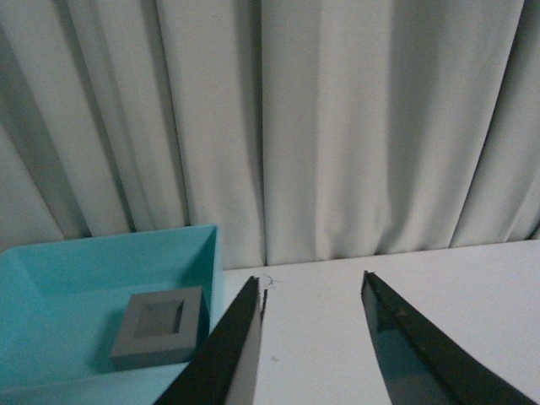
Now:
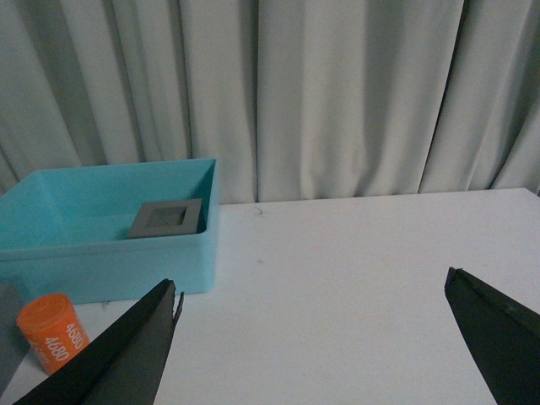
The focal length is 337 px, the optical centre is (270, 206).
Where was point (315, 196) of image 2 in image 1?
[333, 256]
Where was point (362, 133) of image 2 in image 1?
[386, 187]
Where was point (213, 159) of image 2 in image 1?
[214, 226]
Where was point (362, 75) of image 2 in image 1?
[387, 126]
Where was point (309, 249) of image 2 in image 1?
[331, 335]
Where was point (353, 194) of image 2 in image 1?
[376, 252]
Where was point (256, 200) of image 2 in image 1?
[265, 263]
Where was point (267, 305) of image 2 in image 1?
out of view
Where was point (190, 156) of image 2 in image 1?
[186, 219]
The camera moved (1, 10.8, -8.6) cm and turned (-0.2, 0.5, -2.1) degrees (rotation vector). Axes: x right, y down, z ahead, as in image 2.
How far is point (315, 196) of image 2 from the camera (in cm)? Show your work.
Same point in image 1: (333, 256)
Lens distortion: small
With the camera's turn undone = (333, 256) rotated by (0.2, -0.5, 2.1) degrees = (328, 257)
Parallax in y = 257 − 196 = 61 px
Pixels from centre = 257 − 206 = 51 px
Depth = (focal length × move down − pixels from centre × move ahead) ÷ parallax = (337 × 10.8 − 51 × (-8.6)) ÷ 61 = (3639.6 − (-438.6)) ÷ 61 = 4078.2 ÷ 61 = 66.9 cm
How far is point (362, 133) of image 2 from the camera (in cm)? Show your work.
Same point in image 1: (386, 187)
Lens distortion: small
With the camera's turn undone = (386, 187) rotated by (0.2, -0.5, 2.1) degrees = (383, 190)
Parallax in y = 190 − 133 = 57 px
Pixels from centre = 190 − 206 = -16 px
Depth = (focal length × move down − pixels from centre × move ahead) ÷ parallax = (337 × 10.8 − (-16) × (-8.6)) ÷ 57 = (3639.6 − 137.6) ÷ 57 = 3502 ÷ 57 = 61.4 cm
